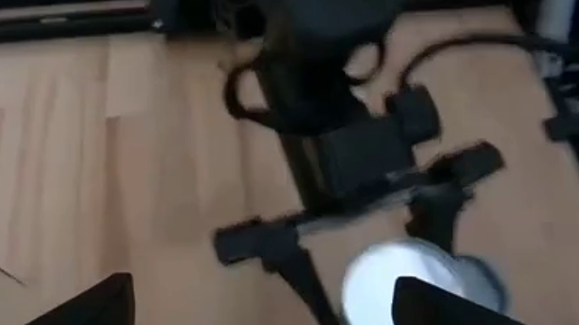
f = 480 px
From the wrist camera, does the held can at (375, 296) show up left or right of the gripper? Right
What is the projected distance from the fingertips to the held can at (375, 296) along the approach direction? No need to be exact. 5 in
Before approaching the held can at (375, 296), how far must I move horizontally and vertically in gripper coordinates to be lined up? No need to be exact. Right: 3 in; down: 3 in
